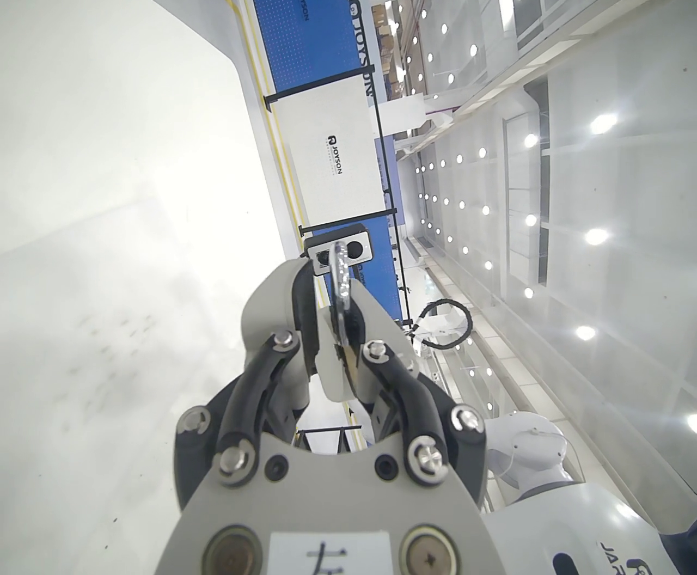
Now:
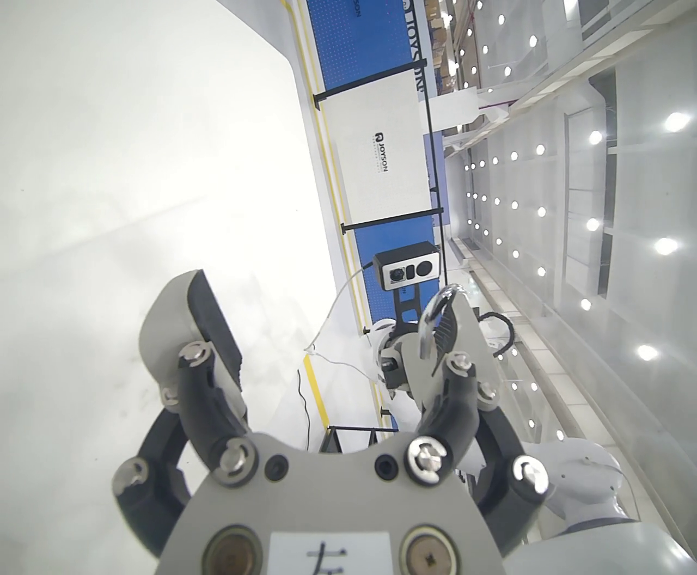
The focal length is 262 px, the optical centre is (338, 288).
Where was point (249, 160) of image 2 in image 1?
[194, 161]
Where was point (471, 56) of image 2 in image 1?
[417, 63]
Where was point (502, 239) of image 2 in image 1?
[453, 237]
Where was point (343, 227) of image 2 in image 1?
[301, 230]
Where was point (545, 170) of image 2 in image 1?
[487, 172]
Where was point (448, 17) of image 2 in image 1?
[395, 25]
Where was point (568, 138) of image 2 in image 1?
[507, 142]
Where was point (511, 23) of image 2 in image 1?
[453, 32]
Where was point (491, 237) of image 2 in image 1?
[443, 235]
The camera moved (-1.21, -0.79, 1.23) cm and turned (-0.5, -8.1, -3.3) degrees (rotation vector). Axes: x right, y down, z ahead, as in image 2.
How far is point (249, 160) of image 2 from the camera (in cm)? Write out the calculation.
Match in image 1: (194, 161)
Lens distortion: small
Corrected for the turn = (194, 161) rotated by (0.5, 8.1, 3.3) degrees = (245, 159)
Shift in x = 245 - 249 = -4 px, too small to triangulate
Estimated depth ≈ 38.5 cm
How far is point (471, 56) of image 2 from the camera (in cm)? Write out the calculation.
Match in image 1: (417, 63)
Lens distortion: too large to triangulate
Estimated depth ≈ 580.9 cm
